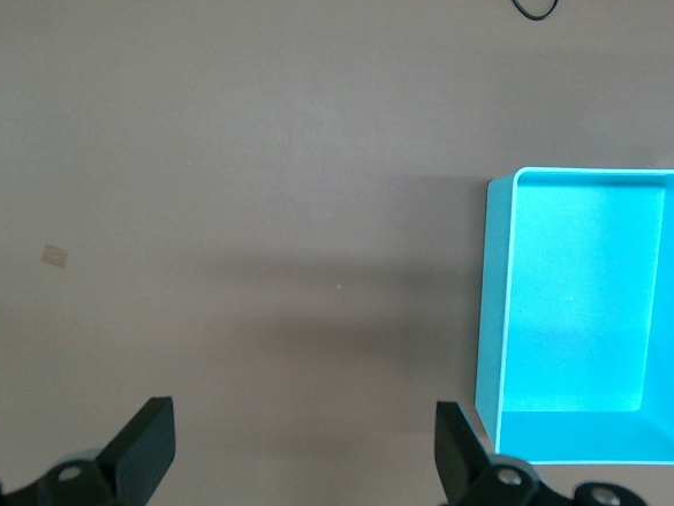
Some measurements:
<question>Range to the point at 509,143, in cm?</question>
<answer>53.5 centimeters</answer>
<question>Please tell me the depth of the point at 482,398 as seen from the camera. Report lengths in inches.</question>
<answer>21.2 inches</answer>
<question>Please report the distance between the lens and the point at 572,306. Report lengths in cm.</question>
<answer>55.9 centimeters</answer>
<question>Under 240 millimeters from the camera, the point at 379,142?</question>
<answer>no</answer>
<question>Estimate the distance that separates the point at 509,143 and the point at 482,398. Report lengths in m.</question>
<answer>0.310 meters</answer>
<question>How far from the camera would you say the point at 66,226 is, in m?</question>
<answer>0.544 meters</answer>
